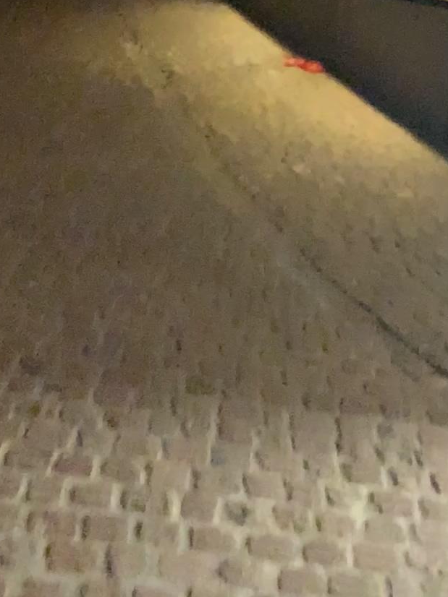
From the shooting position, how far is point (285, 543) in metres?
2.39

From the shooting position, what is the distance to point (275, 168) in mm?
4687

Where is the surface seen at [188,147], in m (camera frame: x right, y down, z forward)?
(-0.15, -0.64, 4.82)

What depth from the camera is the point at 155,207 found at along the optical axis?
411cm

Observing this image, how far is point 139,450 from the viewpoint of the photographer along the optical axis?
2634 mm

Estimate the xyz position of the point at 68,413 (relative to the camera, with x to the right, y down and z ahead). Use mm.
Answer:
(-365, 269, 2732)

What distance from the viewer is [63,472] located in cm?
250

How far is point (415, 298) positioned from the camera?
3.66m

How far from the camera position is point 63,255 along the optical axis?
3.58 m

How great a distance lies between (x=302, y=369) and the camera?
3.14 m

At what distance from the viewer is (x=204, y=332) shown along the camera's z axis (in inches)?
128
